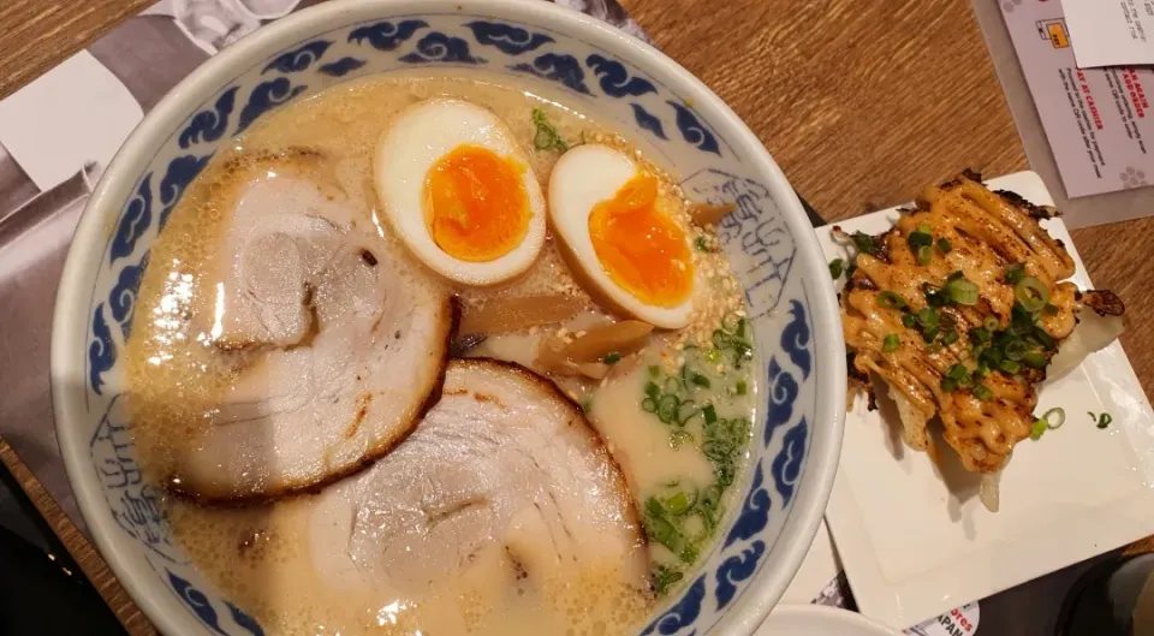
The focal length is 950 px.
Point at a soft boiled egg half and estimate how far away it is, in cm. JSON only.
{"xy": [459, 192], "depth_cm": 26.4}
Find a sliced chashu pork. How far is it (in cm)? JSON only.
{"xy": [483, 494], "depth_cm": 26.1}
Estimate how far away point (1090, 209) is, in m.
0.361
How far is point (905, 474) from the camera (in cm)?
31.2
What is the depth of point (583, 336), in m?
0.267
